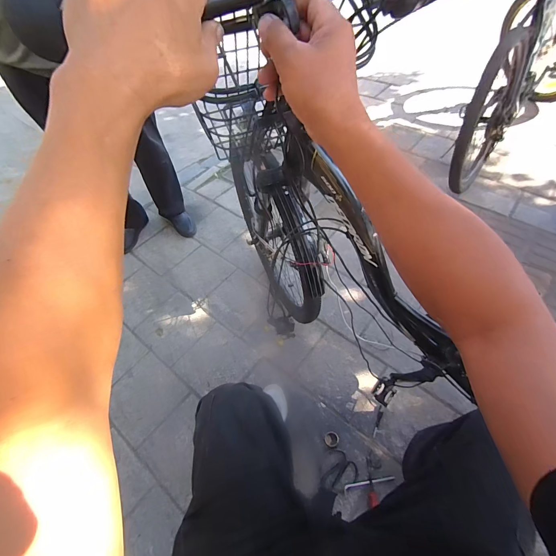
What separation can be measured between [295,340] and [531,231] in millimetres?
1263

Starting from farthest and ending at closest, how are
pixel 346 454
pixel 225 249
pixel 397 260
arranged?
1. pixel 225 249
2. pixel 346 454
3. pixel 397 260

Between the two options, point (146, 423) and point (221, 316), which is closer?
point (146, 423)

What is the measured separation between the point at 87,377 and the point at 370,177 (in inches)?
11.09

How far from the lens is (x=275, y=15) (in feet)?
0.950

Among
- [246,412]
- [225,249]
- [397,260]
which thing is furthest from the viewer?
[225,249]

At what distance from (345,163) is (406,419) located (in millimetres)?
1000

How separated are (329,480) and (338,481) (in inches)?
1.11

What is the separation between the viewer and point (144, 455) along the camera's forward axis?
95.9cm

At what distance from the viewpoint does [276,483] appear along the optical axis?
1.699ft

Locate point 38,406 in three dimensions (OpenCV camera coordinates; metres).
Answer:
(-0.144, 0.077, 0.182)

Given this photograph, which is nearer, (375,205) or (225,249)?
(375,205)

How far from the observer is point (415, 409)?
1.028 metres

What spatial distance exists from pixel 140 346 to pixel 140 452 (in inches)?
13.59

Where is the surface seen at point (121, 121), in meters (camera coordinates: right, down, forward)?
(-0.103, -0.102, 0.199)

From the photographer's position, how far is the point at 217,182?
1.626 metres

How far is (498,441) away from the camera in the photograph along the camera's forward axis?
0.248 m

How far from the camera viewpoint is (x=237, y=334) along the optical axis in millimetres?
1139

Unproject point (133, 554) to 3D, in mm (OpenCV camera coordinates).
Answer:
(-407, 778, 856)

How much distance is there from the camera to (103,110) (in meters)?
0.192

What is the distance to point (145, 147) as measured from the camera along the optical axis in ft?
3.642

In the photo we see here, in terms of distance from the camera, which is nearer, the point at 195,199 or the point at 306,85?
the point at 306,85

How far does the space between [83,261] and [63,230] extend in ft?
0.070
